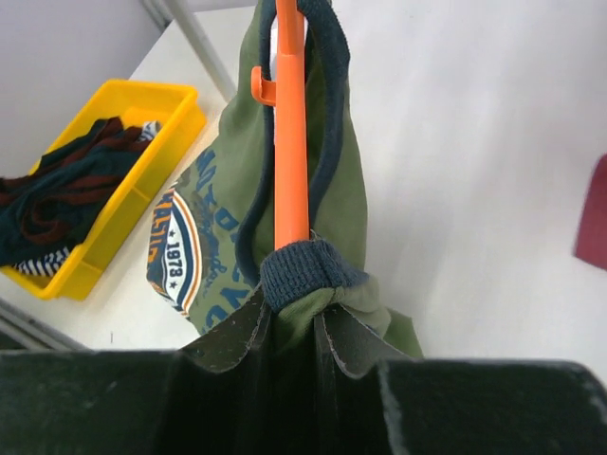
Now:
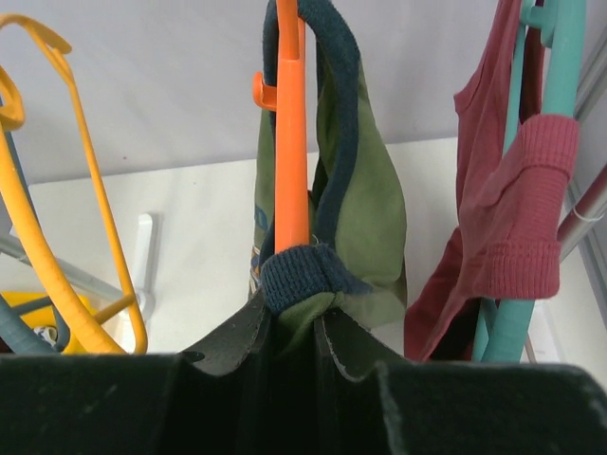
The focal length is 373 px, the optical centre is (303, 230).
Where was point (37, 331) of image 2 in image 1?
[146, 125]
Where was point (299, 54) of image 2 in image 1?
moved
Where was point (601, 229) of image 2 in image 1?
out of view
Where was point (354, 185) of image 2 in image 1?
moved
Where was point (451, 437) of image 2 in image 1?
on the gripper
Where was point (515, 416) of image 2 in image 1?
on the gripper
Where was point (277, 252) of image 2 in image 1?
moved
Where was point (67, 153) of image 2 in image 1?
out of view
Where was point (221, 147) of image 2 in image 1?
out of view
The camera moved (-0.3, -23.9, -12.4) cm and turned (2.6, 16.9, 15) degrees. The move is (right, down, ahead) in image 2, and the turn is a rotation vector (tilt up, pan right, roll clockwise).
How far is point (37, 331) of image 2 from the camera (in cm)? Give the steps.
In image 1: (146, 125)
Lens distortion: small
Without the rotation = (146, 125) rotated by (-2.6, -16.9, -15) degrees = (-29, 192)
Disparity in y = 192 - 331 = -139 px
Pixels from centre = 192 - 230 = -38 px
Depth = (focal length * move down - pixels from centre * move ahead) / disparity = (373 * (-23.9) - (-38) * (-12.4)) / (-139) = (-8914.7 - 471.2) / (-139) = -9385.9 / (-139) = 67.5 cm
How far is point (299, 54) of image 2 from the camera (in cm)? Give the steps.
In image 1: it moved, so can't triangulate
Depth by eye ~ 13.0 cm
